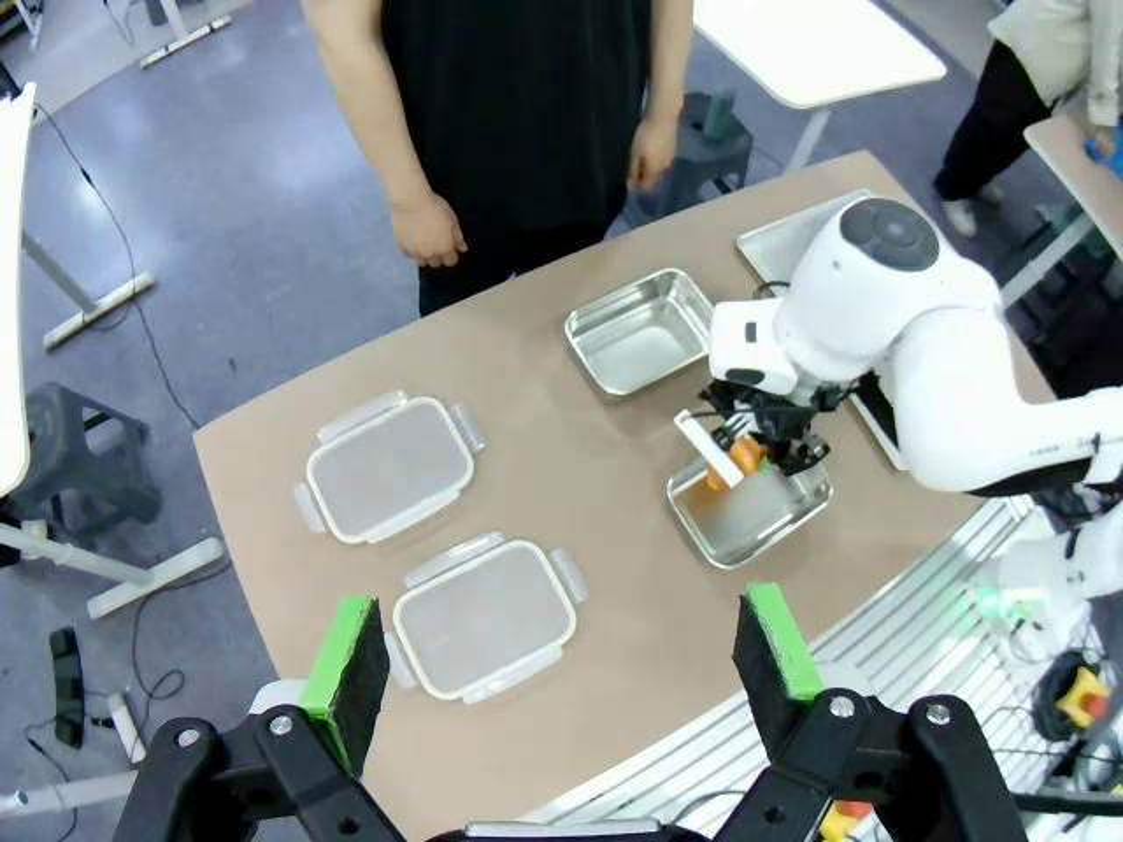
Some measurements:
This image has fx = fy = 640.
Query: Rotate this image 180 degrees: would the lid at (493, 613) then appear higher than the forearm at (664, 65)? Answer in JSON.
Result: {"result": "yes"}
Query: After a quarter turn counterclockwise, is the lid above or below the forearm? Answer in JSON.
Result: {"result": "below"}
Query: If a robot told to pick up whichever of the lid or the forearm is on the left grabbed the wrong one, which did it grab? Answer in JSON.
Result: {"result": "the forearm"}
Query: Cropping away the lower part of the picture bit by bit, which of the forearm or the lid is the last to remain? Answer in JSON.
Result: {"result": "the forearm"}
